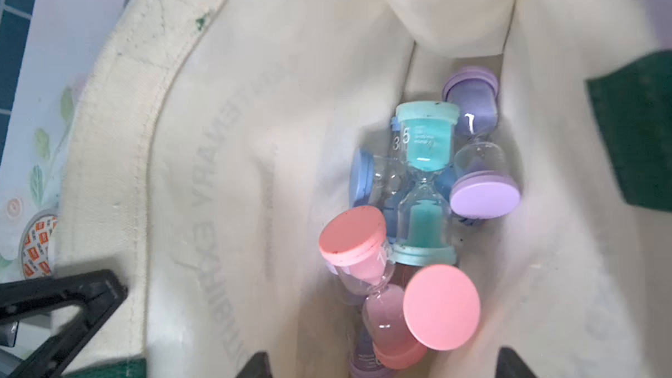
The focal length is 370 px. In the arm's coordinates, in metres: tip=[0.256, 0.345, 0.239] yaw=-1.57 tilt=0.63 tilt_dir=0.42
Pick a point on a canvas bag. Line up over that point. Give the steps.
Canvas bag: pixel (293, 22)
Where the gripper would land: (436, 265)
Gap right in the image ~ -0.067 m
Gap up in the image ~ 0.124 m
Image right, in the arm's axes = (cos(yaw), sin(yaw)) = (cos(-1.57), sin(-1.57)) = (0.001, -1.000)
Image up, in the arm's axes = (-sin(yaw), cos(yaw)) = (1.000, 0.001)
Move = gap right * image right + gap up * image up = -0.067 * (0.001, -1.000) + 0.124 * (1.000, 0.001) = (0.124, 0.067) m
New position = tip + move = (0.256, 0.345) + (0.124, 0.067) = (0.380, 0.412) m
Length of the move = sqrt(0.124**2 + 0.067**2) = 0.141 m
Lined up to begin with (within 0.02 m)? 0.141 >= 0.02, so no
